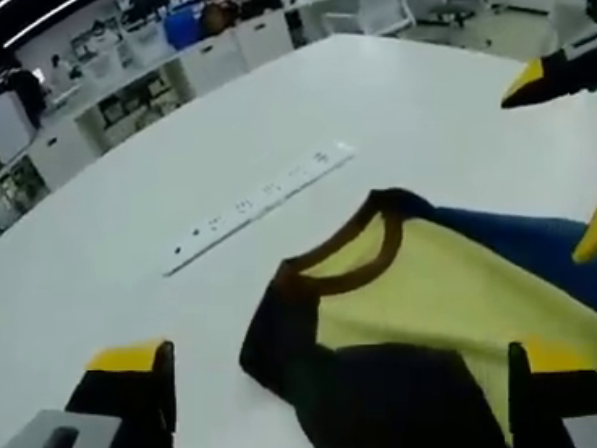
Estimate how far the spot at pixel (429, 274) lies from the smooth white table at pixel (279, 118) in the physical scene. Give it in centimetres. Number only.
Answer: 43.3
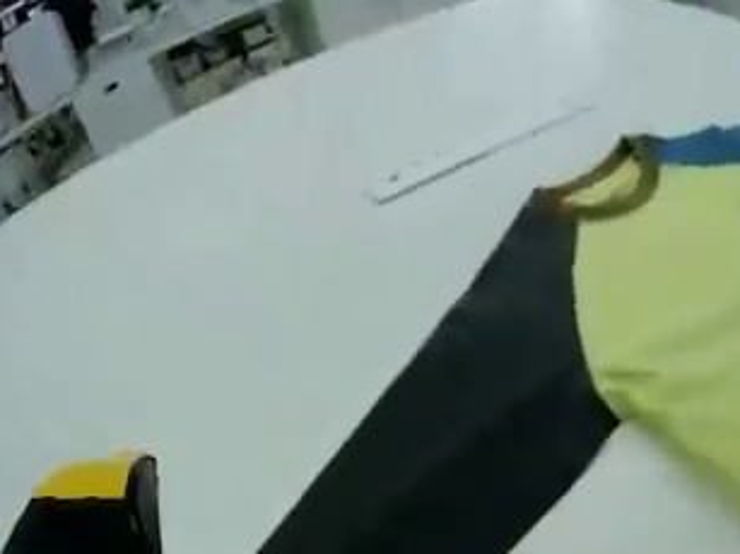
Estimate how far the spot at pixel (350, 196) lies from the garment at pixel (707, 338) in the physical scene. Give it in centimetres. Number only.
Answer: 36.9
